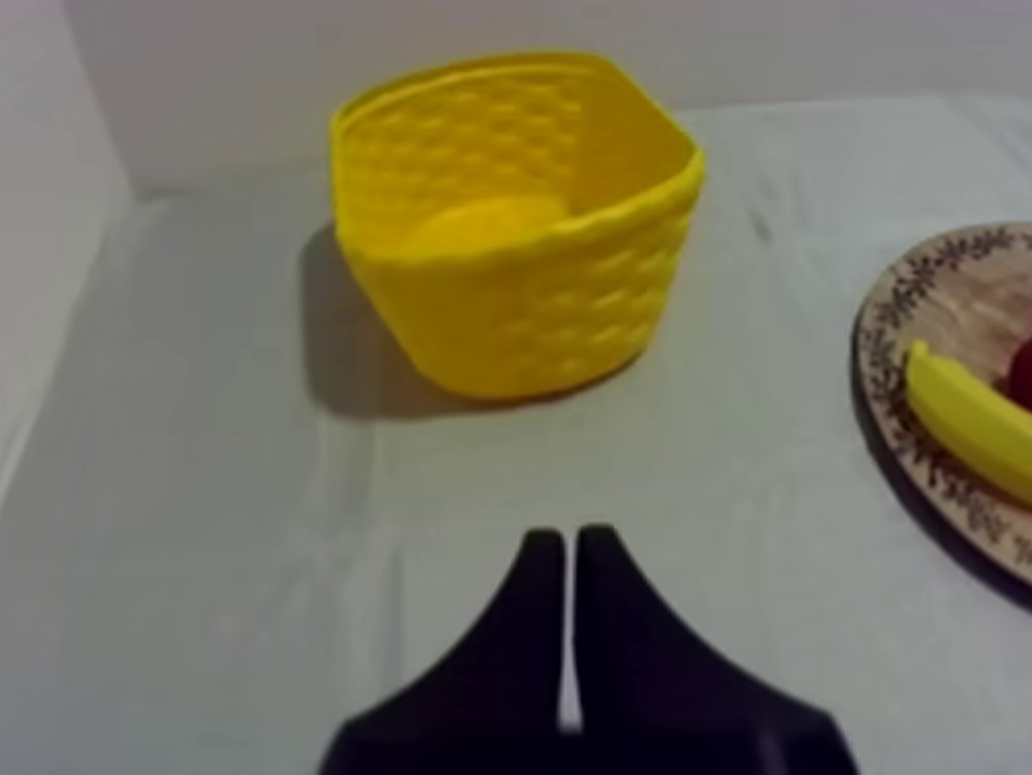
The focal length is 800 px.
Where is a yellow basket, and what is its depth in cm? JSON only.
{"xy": [516, 170], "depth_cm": 56.4}
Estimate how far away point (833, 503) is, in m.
0.368
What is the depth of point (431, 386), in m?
0.454
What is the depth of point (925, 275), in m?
0.468
